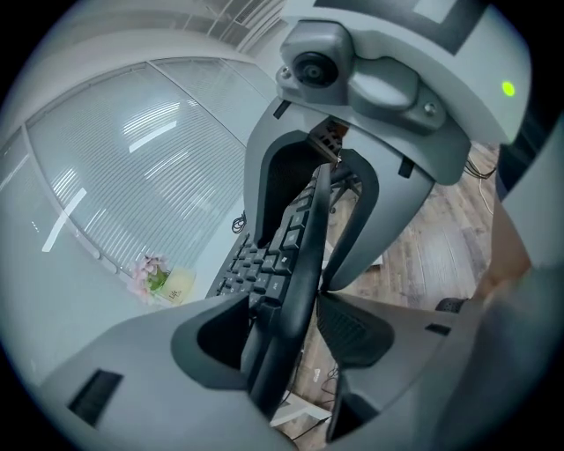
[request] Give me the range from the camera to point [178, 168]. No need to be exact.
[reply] I'd estimate 55 cm.
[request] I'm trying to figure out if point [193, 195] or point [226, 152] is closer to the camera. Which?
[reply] Point [193, 195] is closest.
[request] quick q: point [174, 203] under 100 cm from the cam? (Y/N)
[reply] Y
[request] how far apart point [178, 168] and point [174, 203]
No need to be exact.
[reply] Somewhere around 19 cm.
